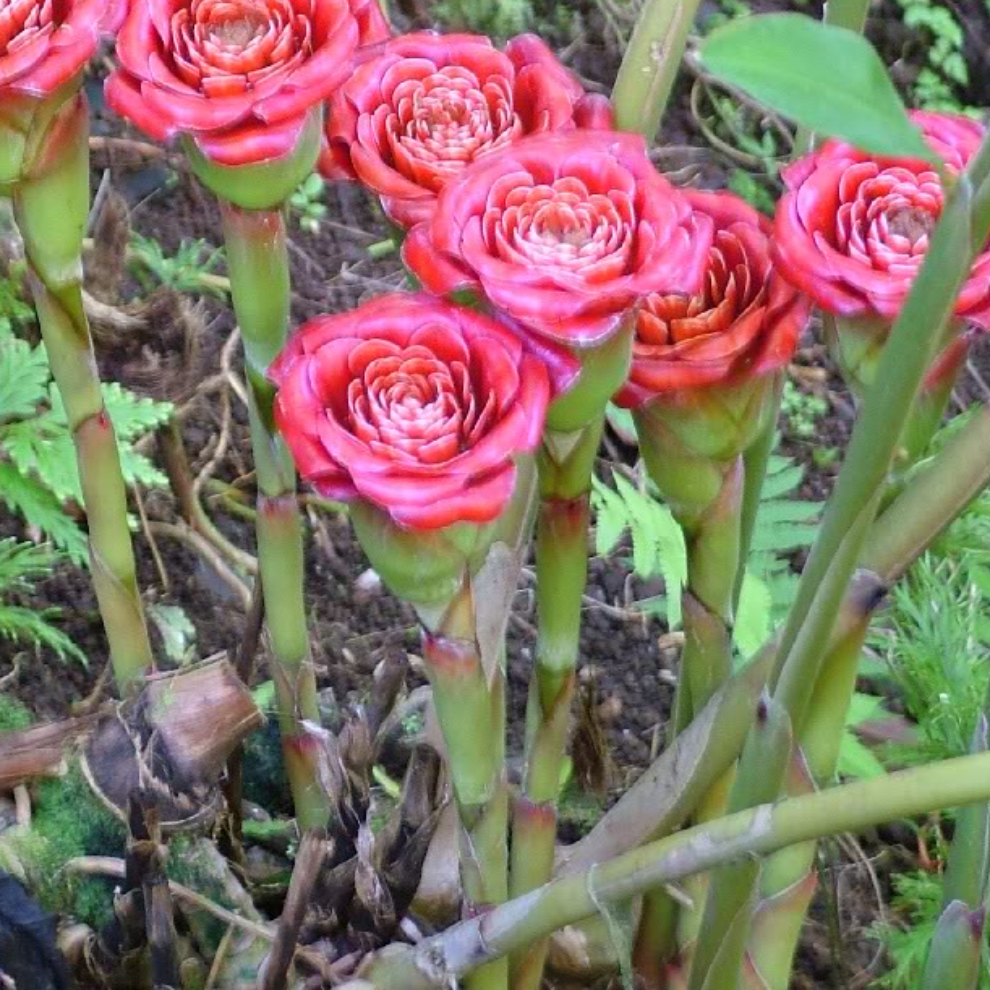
Of the siam rose inflorescence seen at <712, 355> and the bamboo-like stalk seen at <277, 496>, the one nearer the lens is the siam rose inflorescence.
The estimated length of the siam rose inflorescence seen at <712, 355> is 107 mm.
